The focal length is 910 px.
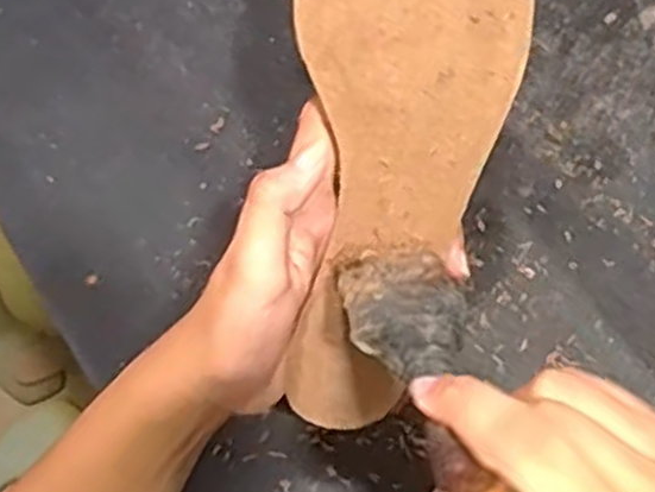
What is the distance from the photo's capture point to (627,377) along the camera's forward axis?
453 millimetres

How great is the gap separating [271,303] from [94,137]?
0.236 meters

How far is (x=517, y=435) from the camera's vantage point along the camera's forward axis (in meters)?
0.236

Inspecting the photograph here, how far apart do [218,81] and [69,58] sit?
0.284 feet

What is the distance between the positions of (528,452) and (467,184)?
138mm

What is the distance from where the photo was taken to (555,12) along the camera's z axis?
1.750ft

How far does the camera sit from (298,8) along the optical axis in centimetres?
32.3

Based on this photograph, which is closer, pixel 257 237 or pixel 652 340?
pixel 257 237

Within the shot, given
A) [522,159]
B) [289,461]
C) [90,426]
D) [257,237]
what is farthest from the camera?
[522,159]

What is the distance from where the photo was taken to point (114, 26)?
540 mm

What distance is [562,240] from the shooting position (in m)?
0.488

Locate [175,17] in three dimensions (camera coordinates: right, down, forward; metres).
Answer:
(-0.088, -0.134, 0.535)

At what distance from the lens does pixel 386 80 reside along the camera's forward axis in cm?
33.1

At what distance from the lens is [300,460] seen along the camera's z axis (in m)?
0.455

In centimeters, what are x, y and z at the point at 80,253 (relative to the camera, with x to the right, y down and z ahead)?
(-12.8, 0.3, 49.4)

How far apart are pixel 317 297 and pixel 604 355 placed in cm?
17.8

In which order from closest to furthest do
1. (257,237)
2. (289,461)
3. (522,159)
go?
(257,237), (289,461), (522,159)

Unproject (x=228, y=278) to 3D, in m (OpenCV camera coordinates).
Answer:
(-0.035, 0.011, 0.332)

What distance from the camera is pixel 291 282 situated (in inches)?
13.17

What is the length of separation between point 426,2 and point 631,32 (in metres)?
0.244

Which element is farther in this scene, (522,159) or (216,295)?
(522,159)

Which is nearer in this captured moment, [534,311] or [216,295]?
[216,295]

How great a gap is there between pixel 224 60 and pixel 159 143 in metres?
0.061
